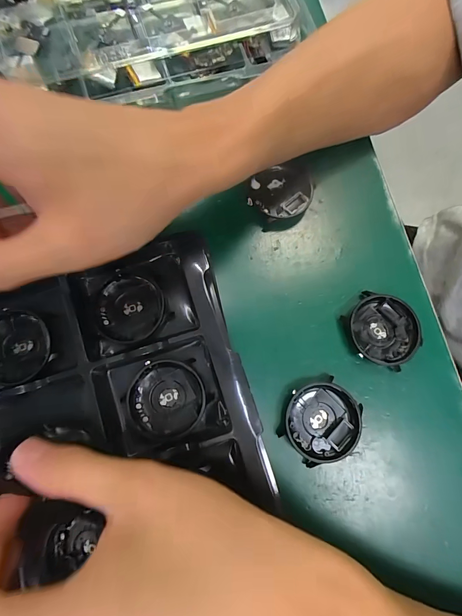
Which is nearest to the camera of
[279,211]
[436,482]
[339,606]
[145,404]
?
[339,606]

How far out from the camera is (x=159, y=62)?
22.8cm

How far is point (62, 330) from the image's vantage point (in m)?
0.20

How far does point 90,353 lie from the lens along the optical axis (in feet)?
0.62

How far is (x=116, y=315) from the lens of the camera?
0.20 metres

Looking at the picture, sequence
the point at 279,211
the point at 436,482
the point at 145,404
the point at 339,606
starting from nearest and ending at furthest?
1. the point at 339,606
2. the point at 145,404
3. the point at 279,211
4. the point at 436,482

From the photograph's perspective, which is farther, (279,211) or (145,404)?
(279,211)

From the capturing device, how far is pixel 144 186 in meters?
0.13

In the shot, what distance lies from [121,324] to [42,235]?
0.263 feet

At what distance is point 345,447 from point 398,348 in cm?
7.1

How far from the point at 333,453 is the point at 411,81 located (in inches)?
9.47

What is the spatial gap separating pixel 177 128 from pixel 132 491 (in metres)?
0.16

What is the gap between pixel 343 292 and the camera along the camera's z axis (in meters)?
0.56

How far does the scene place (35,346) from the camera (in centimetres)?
19.5

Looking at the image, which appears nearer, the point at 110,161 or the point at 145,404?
the point at 110,161

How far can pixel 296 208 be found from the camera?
219 millimetres

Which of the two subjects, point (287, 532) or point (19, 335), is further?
point (19, 335)

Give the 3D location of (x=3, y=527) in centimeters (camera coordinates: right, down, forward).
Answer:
(-10.2, 9.8, 13.9)

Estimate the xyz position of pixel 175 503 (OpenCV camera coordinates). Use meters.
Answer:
(-0.022, 0.076, 0.122)

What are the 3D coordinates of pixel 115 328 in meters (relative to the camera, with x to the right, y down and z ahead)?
(-0.071, 0.012, 0.192)

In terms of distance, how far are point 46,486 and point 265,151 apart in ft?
0.60

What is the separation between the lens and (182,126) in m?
0.14

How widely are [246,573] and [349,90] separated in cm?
24.6
